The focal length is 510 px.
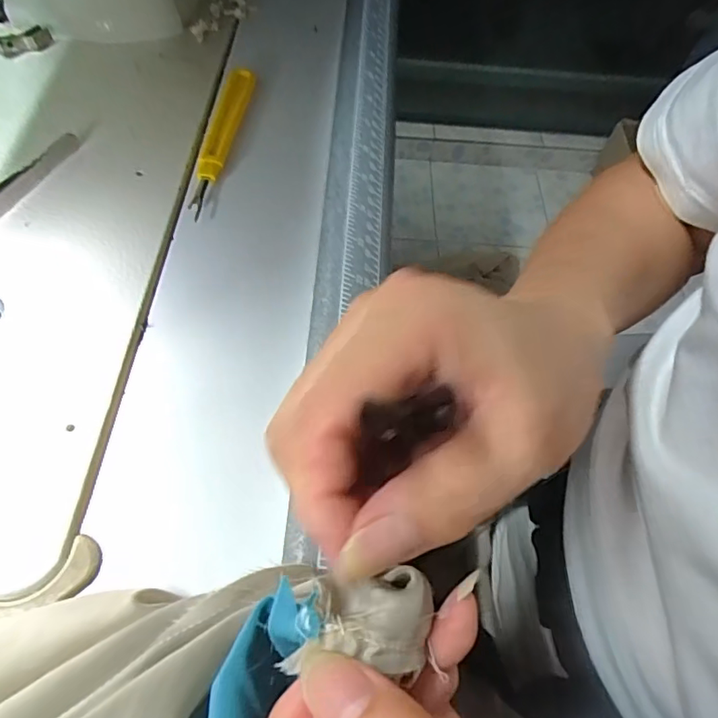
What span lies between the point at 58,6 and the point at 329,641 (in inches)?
15.59

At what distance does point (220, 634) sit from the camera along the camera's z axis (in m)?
0.157

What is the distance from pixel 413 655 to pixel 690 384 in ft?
0.569

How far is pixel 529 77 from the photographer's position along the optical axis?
4.455 feet

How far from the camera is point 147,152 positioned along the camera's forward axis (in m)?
0.293

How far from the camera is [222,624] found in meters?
0.159

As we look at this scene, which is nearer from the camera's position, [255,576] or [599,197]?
[255,576]

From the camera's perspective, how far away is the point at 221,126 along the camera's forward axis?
0.294 meters

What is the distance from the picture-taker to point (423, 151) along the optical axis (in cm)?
142.5

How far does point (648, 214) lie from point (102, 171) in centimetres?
30.1

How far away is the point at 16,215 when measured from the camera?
10.17 inches

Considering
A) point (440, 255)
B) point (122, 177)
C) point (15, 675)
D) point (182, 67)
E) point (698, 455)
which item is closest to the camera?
point (15, 675)

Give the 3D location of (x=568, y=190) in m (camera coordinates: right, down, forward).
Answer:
(0.589, -0.473, 1.444)

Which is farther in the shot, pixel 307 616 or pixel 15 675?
pixel 15 675

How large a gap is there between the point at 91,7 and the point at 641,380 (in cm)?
39.7

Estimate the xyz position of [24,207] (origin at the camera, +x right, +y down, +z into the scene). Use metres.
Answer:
(-0.170, -0.077, 0.262)

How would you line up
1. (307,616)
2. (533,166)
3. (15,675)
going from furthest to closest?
(533,166), (15,675), (307,616)

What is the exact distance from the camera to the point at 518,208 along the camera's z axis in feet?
4.561

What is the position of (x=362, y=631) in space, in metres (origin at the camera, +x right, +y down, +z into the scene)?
(0.001, 0.070, 0.133)

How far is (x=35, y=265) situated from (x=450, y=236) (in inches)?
47.20

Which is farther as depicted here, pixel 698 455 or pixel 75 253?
pixel 75 253

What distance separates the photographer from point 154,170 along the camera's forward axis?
0.287 m

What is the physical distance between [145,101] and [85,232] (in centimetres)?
10.7
